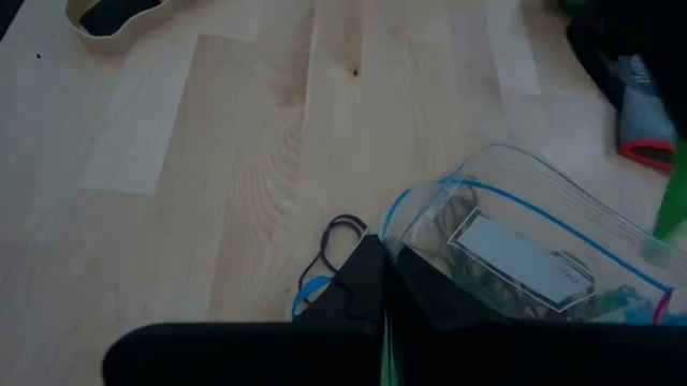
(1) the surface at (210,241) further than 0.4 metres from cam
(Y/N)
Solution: N
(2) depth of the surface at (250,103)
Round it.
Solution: 0.25 metres
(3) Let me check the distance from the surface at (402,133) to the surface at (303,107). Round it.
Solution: 0.08 metres
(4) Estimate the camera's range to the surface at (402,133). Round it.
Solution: 0.27 metres
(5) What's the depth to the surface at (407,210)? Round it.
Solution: 0.24 metres
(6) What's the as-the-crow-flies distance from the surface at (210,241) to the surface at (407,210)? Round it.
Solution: 0.13 metres
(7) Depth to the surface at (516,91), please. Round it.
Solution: 0.32 metres
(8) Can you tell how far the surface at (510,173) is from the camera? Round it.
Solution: 0.27 metres
